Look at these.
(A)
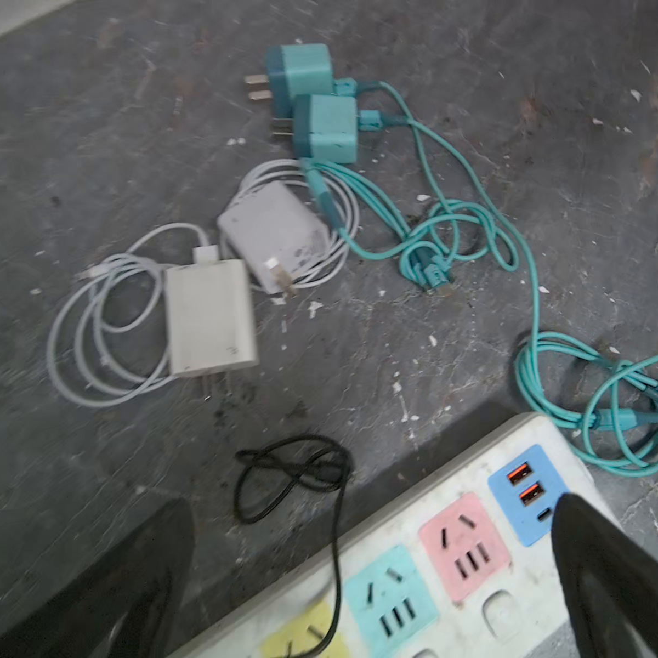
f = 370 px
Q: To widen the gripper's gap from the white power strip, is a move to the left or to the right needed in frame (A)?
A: left
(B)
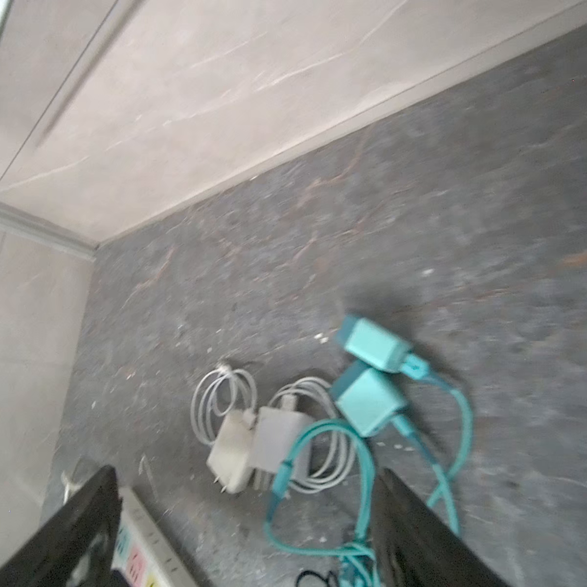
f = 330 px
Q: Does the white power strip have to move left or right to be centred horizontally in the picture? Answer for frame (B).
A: right
